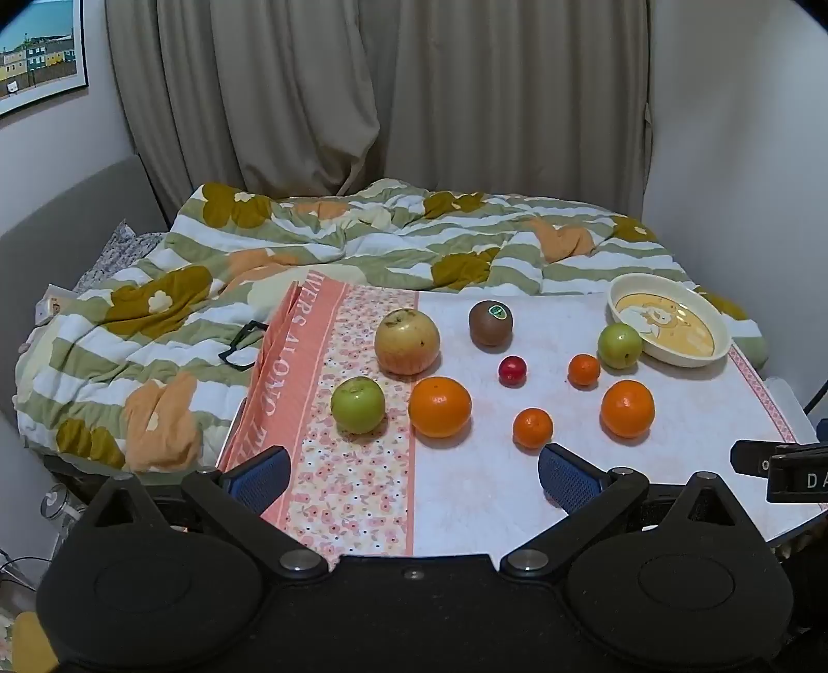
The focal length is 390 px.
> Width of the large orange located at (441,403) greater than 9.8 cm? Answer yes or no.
No.
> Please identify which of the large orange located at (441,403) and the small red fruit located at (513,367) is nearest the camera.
large orange
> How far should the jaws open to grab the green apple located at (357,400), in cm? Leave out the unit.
5
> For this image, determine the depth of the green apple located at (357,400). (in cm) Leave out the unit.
34
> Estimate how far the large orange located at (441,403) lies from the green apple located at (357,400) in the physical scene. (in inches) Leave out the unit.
3
